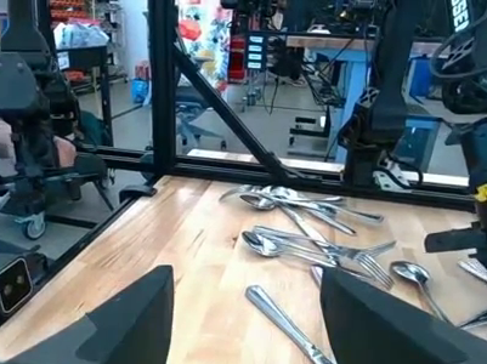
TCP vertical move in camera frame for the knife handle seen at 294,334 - Down
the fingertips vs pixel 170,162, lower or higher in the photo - Lower
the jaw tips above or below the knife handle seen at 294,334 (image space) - Above
